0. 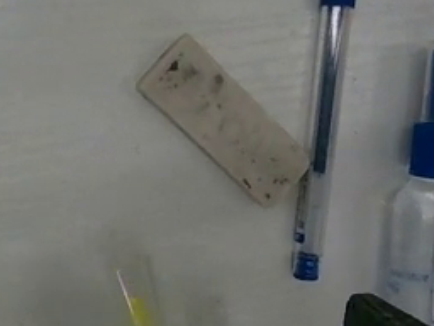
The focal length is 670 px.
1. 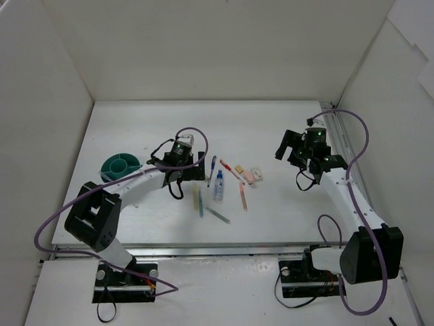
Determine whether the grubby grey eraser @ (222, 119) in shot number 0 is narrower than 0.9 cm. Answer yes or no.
No

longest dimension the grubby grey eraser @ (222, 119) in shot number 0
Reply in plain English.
Tip to tip, the grubby grey eraser @ (222, 119) in shot number 0 measures about 5.5 cm.

